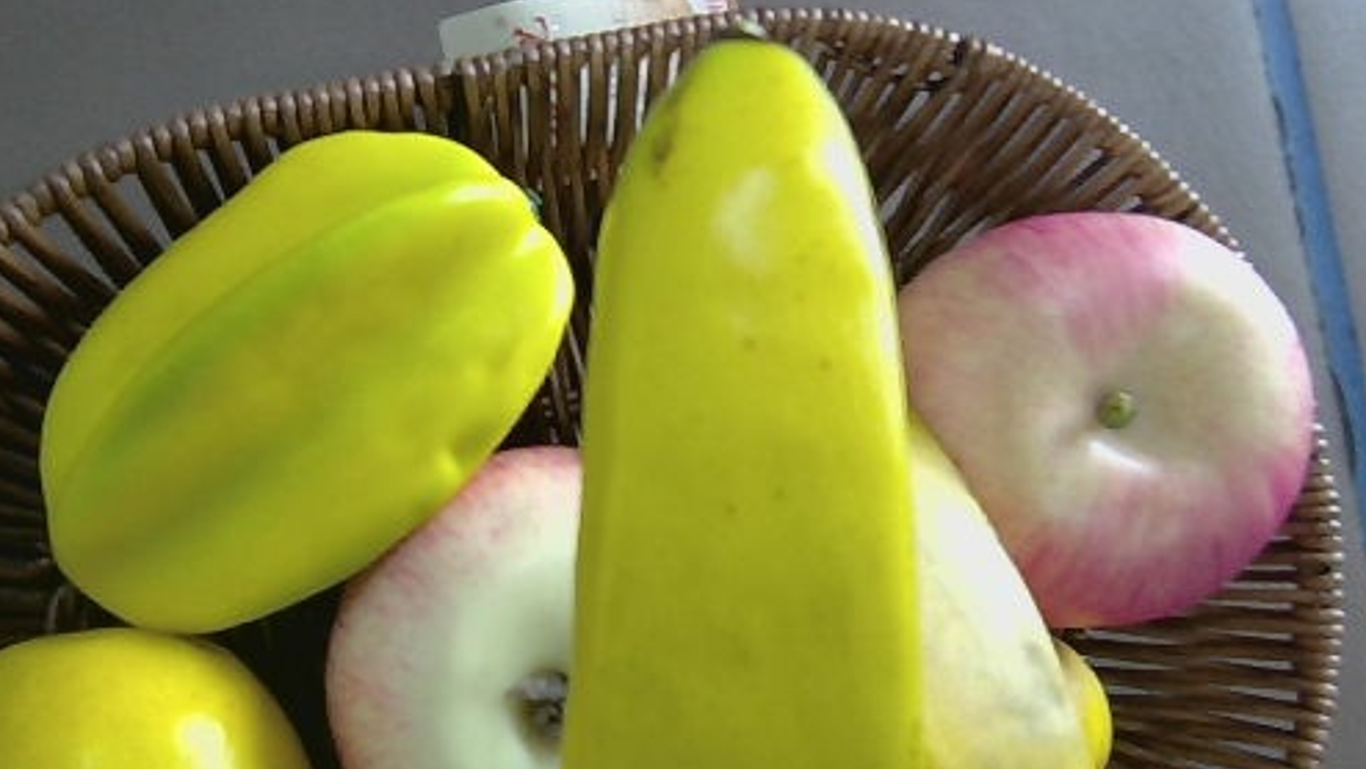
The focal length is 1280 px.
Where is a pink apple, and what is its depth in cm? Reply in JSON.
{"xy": [1107, 372], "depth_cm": 22.7}
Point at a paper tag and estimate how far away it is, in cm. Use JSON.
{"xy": [554, 15], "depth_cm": 28.3}
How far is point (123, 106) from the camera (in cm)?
27.5
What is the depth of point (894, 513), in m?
0.105
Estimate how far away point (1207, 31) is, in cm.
32.8
